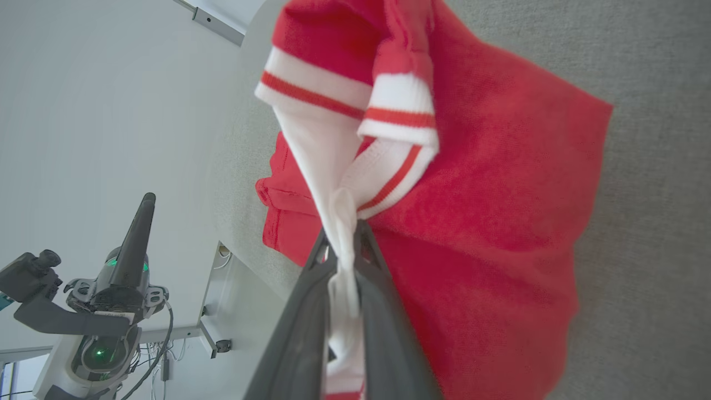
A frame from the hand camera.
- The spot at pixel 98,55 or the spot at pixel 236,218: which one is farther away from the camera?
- The spot at pixel 98,55.
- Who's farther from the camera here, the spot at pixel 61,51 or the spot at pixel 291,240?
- The spot at pixel 61,51.
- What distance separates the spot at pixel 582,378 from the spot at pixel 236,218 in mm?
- Approximately 427 millimeters.
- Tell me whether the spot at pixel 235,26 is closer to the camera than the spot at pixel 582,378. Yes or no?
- No.
